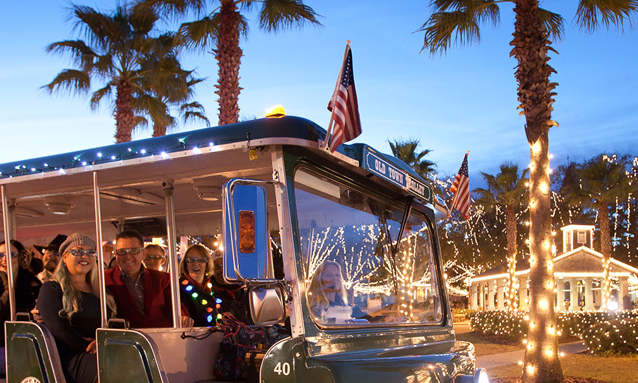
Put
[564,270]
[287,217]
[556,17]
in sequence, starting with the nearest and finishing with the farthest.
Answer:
1. [287,217]
2. [556,17]
3. [564,270]

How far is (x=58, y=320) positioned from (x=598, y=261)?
100 feet

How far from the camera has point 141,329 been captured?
3996 mm

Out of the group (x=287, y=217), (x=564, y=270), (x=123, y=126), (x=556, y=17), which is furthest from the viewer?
(x=564, y=270)

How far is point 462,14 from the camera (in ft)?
37.5

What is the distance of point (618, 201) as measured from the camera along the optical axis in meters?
30.2

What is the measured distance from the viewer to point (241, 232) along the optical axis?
2773mm

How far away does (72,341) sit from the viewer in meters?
3.96

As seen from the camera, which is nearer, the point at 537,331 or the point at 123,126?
the point at 537,331

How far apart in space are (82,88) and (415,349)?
16.4 meters

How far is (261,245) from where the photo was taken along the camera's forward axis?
277 centimetres

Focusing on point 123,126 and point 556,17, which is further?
point 123,126

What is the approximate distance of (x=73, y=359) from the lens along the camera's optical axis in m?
3.94

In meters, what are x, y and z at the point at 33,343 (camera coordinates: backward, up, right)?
(-3.60, -0.88, -1.62)

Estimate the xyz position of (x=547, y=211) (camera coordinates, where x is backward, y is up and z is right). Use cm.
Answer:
(-1008, -35, 389)

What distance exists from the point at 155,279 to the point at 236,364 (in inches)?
40.6

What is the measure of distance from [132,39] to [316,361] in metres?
16.3

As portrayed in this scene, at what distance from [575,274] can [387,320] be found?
94.7ft

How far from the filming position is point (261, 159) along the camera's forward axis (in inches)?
132

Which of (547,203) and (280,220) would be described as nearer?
(280,220)

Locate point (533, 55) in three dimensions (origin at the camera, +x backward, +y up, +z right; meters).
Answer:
(-10.55, 2.33, 3.73)

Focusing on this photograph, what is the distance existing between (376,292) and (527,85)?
7958mm

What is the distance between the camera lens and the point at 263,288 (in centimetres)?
290
